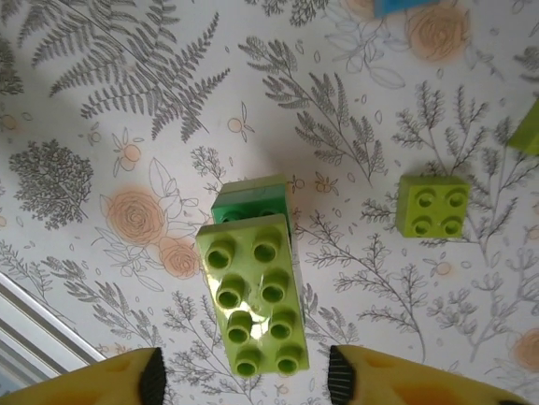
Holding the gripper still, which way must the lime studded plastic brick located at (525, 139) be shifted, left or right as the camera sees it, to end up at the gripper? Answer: left
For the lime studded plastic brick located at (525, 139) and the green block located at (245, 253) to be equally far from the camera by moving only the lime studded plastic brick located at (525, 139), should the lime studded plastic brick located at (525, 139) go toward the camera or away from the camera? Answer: toward the camera
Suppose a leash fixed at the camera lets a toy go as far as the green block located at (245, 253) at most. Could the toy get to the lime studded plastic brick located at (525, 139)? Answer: no
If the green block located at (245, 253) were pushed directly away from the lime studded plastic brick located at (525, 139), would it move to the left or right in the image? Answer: left
